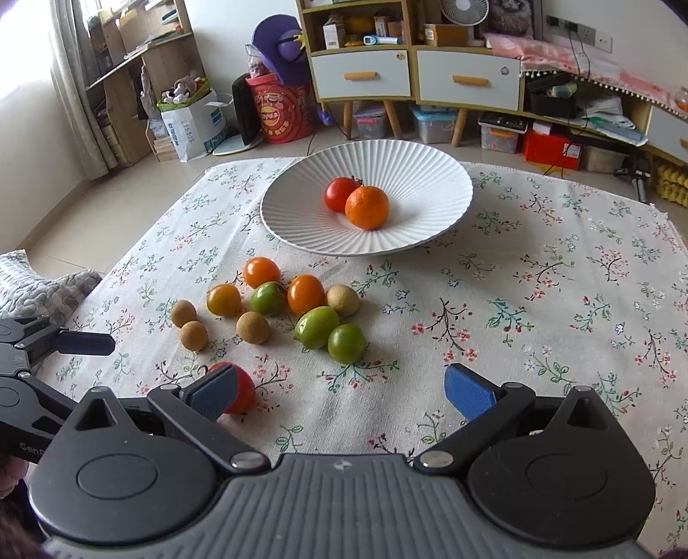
> Which of point x=222, y=197 and point x=371, y=365 is at the greater distance from the camera?
That would be point x=222, y=197.
> Which of point x=400, y=431 and point x=258, y=311 is at the greater distance from the camera?
That would be point x=258, y=311.
> Which of point x=195, y=308 and point x=96, y=114 is at the greater distance from the camera?
That would be point x=96, y=114.
> If I'm looking through this camera, how far away is point x=469, y=195?
Roughly 0.260 meters from the viewpoint.
